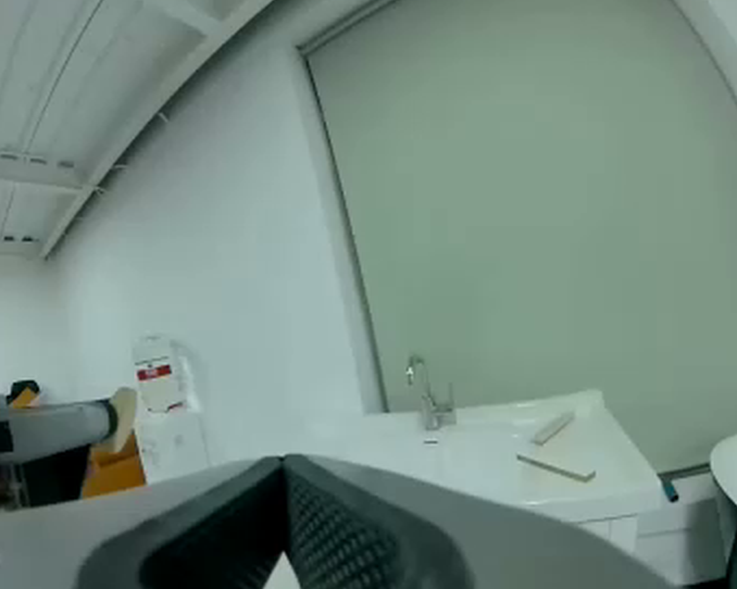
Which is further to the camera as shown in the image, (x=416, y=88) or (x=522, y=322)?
(x=416, y=88)

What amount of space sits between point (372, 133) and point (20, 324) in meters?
4.208

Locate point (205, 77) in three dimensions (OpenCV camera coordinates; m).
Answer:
(-0.887, -1.272, 1.511)

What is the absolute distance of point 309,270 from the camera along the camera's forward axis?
1.265m

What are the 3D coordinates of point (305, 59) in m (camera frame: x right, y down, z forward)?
(-0.272, -1.199, 1.430)

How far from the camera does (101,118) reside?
1.600 meters

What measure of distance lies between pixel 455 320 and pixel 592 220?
1.885ft

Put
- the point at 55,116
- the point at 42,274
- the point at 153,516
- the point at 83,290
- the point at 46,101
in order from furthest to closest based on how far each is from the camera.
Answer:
the point at 42,274 → the point at 83,290 → the point at 55,116 → the point at 46,101 → the point at 153,516

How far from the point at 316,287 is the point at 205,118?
119.8 centimetres

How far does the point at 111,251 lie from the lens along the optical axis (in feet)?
6.706

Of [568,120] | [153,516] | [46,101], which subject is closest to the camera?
[153,516]

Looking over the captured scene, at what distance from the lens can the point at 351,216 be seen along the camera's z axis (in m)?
1.372

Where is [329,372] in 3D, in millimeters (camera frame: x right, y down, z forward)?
(-145, 302, 1244)

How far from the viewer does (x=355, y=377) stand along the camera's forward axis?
1200 millimetres

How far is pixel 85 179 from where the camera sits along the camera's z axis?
195.4cm

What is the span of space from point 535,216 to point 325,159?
85.6cm

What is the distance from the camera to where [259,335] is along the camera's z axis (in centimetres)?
138.8

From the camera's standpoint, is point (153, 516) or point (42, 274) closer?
point (153, 516)

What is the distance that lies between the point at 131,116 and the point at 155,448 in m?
2.062

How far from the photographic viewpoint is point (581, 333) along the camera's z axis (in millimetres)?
1043

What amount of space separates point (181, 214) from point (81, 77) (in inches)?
43.16

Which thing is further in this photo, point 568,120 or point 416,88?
point 416,88

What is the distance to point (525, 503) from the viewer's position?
581mm
